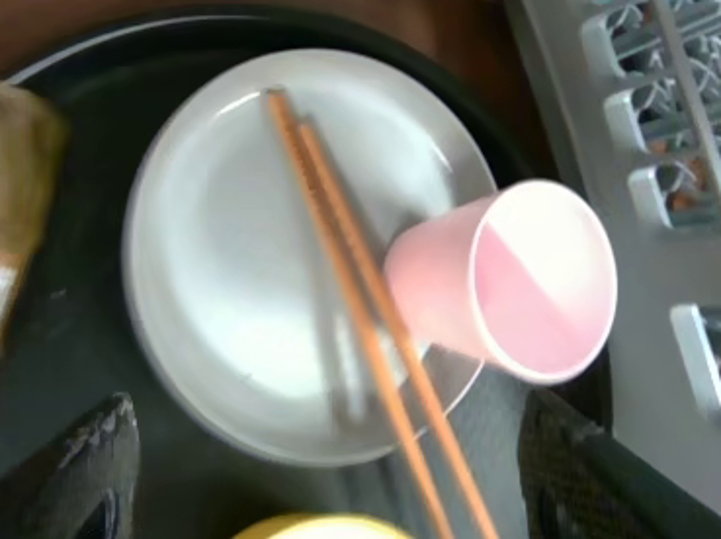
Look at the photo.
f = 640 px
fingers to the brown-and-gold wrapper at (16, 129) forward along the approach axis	6 inches.
